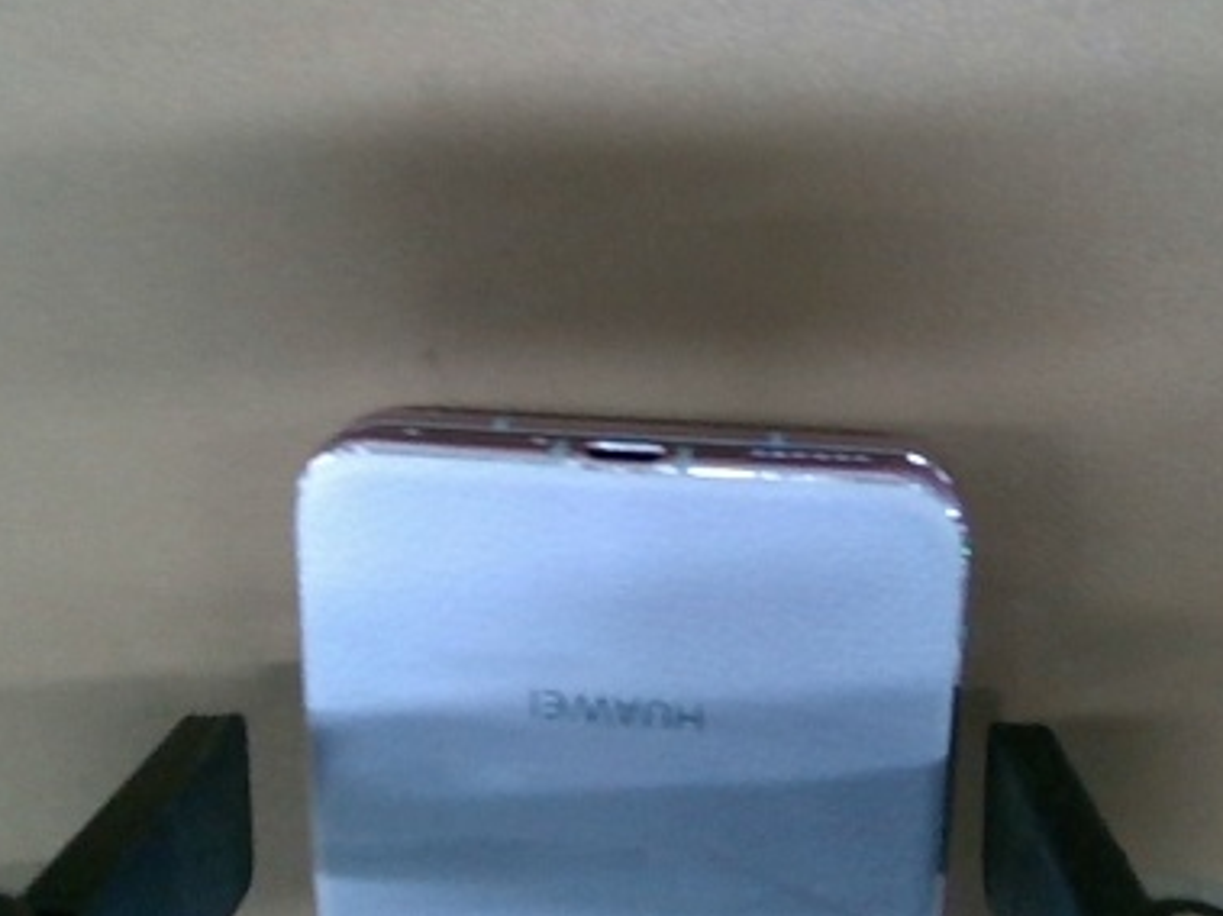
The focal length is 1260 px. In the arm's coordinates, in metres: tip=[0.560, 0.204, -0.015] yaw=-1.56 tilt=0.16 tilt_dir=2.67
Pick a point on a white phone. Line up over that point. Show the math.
White phone: at (634, 666)
Where the gripper would land: (618, 751)
Error right in the image ≈ 0.005 m
Error up in the image ≈ 0.025 m
Image right, in the arm's axes = (cos(yaw), sin(yaw)) = (cos(-1.56), sin(-1.56)) = (0.011, -1.000)
Image up, in the arm's axes = (-sin(yaw), cos(yaw)) = (1.000, 0.011)
Move = error right × image right + error up × image up = 0.005 × (0.011, -1.000) + 0.025 × (1.000, 0.011) = (0.025, -0.005) m
Target = tip + move = (0.560, 0.204) + (0.025, -0.005) = (0.585, 0.199) m
Length of the move = √(0.025² + (-0.005)²) = 0.025 m
Lined up before the move (within 0.02 m)? 0.025 ≥ 0.02, so no
